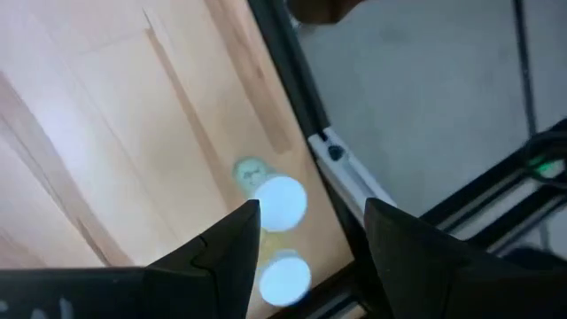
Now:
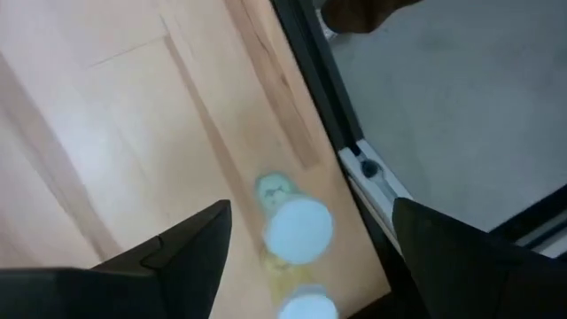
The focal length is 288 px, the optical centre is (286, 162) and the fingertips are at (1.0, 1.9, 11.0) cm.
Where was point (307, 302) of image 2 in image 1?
[285, 265]
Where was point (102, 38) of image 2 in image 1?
[85, 30]
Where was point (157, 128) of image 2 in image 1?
[141, 118]
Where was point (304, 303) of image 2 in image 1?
[282, 266]
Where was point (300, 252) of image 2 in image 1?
[277, 222]
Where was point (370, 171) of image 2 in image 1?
[336, 155]
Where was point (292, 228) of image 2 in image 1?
[272, 200]
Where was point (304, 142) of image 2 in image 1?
[277, 129]
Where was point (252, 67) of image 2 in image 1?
[229, 60]
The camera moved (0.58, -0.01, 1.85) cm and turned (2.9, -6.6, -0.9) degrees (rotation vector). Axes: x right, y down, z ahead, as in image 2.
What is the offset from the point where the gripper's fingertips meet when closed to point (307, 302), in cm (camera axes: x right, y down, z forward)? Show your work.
Match in image 1: (285, 265)
Lens distortion: small
Corrected for the turn = (285, 265) rotated by (-2.9, 6.6, 0.9) degrees = (317, 283)
Parallax in y = 283 - 302 = -19 px
Pixels from centre = 283 - 162 = 121 px
Depth = (focal length * move down - pixels from centre * move ahead) / parallax = (288 * (-0.01) - 121 * 1.85) / (-19) = (-2.88 - 223.85) / (-19) = -226.73 / (-19) = 11.9 cm
Right of the camera = (x - centre x) * depth / focal length = (307 - 286) * 11.9 / 288 = 0.9 cm
Down from the camera = (y - centre y) * depth / focal length = (302 - 162) * 11.9 / 288 = 5.8 cm
Offset = (right, down, depth) - fingertips = (0.9, 5.8, 11.9) - (1.0, 1.9, 11.0) = (-0.1, 3.9, 0.9) cm
Would closing now pinch that exact spot? no
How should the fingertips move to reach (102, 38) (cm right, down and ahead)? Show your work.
Match in image 1: (85, 30)
Lens distortion: small
Corrected for the turn = (85, 30) rotated by (-2.9, 6.6, 0.9) degrees = (136, 53)
Parallax in x = 136 - 102 = 34 px
Pixels from centre = 136 - 286 = -150 px
Depth = (focal length * move right - pixels from centre * move ahead) / parallax = (288 * 0.58 - (-150) * 1.85) / 34 = (167.04 - (-277.5)) / 34 = 444.54 / 34 = 13.1 cm
Right of the camera = (x - centre x) * depth / focal length = (102 - 286) * 13.1 / 288 = -8.4 cm
Down from the camera = (y - centre y) * depth / focal length = (38 - 162) * 13.1 / 288 = -5.6 cm
Offset = (right, down, depth) - fingertips = (-8.4, -5.6, 13.1) - (1.0, 1.9, 11.0) = (-9.4, -7.5, 2.1) cm
Would closing now pinch that exact spot? no
